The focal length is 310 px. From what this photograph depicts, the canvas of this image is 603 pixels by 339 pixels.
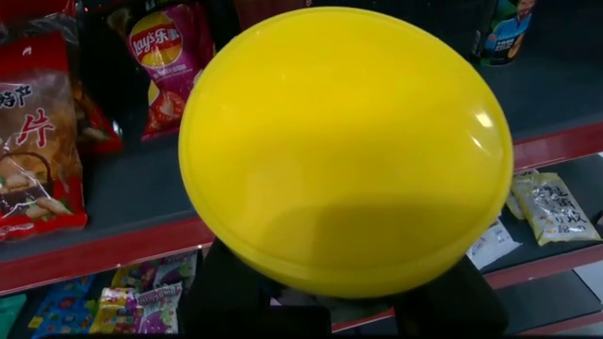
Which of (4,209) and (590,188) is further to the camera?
(590,188)

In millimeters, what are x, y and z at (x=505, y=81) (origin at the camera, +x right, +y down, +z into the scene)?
(295, -137, 437)

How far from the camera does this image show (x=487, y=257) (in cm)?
67.2

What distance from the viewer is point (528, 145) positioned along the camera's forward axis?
349mm

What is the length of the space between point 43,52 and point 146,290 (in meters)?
0.545

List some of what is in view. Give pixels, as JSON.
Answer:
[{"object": "can", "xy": [344, 150]}]

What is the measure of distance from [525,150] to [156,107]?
1.593 feet

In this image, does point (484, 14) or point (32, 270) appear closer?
point (32, 270)

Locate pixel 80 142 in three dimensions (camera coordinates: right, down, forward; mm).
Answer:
(-336, -50, 456)

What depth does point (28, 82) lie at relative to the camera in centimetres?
38.9

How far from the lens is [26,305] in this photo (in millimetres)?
755

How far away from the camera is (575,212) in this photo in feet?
2.354

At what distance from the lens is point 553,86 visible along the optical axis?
0.409m

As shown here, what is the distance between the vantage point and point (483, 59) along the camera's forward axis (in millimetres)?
479

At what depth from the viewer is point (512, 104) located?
39.8 centimetres

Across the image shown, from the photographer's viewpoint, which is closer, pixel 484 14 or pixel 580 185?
pixel 484 14

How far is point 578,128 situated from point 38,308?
1.108 metres

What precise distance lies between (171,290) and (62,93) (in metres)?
0.474
